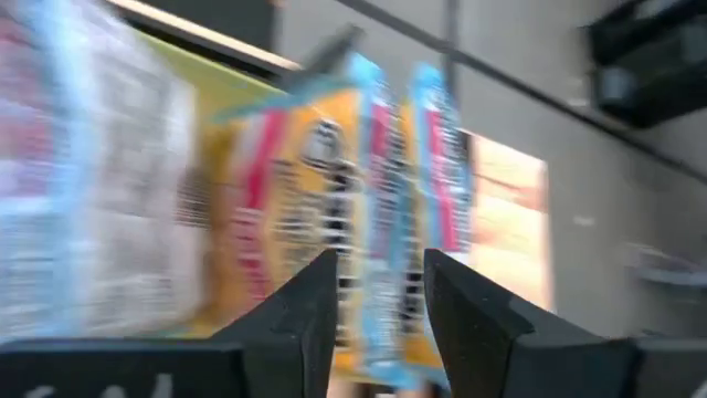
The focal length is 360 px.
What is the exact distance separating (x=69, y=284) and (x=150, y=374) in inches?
3.44

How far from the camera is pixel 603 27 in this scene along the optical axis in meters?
2.19

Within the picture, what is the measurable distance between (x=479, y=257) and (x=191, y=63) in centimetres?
25.3

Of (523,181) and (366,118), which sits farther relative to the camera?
(523,181)

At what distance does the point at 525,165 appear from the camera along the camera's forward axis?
13.91 inches

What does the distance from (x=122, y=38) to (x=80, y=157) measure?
48mm

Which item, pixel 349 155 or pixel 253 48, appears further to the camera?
pixel 253 48

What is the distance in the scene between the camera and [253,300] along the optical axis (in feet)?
0.49

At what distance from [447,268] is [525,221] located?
28.0 cm

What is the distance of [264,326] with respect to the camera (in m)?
0.06

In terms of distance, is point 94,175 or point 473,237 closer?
point 94,175

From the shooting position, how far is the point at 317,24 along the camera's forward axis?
4.248ft

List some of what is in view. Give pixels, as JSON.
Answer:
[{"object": "yellow packet", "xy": [320, 221]}]

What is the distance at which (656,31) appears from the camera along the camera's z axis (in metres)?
1.95

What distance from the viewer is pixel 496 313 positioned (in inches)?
2.62

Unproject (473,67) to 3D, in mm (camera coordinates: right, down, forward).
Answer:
(558, -608, 1625)

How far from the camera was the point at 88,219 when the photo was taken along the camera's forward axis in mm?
104

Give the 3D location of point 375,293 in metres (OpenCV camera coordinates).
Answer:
(0.009, 0.033, 0.127)
